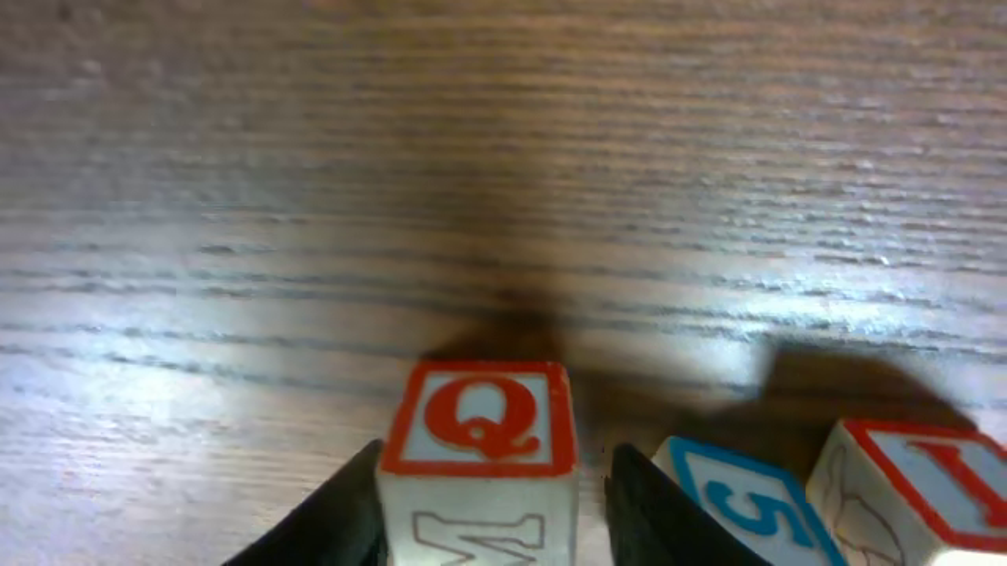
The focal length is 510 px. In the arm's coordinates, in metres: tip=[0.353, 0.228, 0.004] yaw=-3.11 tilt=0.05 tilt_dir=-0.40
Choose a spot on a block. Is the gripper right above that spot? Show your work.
Block: at (475, 415)
Spot straight below the gripper: (500, 427)
Error right in the picture ≈ -0.002 m
Error up in the picture ≈ 0.019 m
Picture right, in the arm's axes = (cos(yaw), sin(yaw)) = (cos(-3.11), sin(-3.11)) = (-1.000, -0.032)
Picture up, in the arm's axes = (-sin(yaw), cos(yaw)) = (0.032, -1.000)
Move = error right × picture right + error up × picture up = -0.002 × (-1.000, -0.032) + 0.019 × (0.032, -1.000) = (0.003, -0.019) m
Target = tip + move = (0.353, 0.228) + (0.003, -0.019) = (0.356, 0.209) m
Distance to move = √(0.003² + (-0.019)²) = 0.019 m
Lined up (within 0.02 m)? 0.019 < 0.02, so yes
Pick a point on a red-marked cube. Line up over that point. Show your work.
Red-marked cube: at (929, 478)
Spot straight below the gripper: (500, 427)
Error right in the picture ≈ 0.074 m
Error up in the picture ≈ 0.005 m, after correcting for the viewing angle (in raw pixels, the point is below the landing spot)
Picture right, in the arm's axes = (cos(yaw), sin(yaw)) = (cos(-3.11), sin(-3.11)) = (-1.000, -0.032)
Picture up, in the arm's axes = (-sin(yaw), cos(yaw)) = (0.032, -1.000)
Move = error right × picture right + error up × picture up = 0.074 × (-1.000, -0.032) + 0.005 × (0.032, -1.000) = (-0.074, -0.007) m
Target = tip + move = (0.353, 0.228) + (-0.074, -0.007) = (0.279, 0.221) m
Distance to move = √((-0.074)² + (-0.007)²) = 0.074 m
Already lined up (within 0.02 m)? 0.074 ≥ 0.02, so no
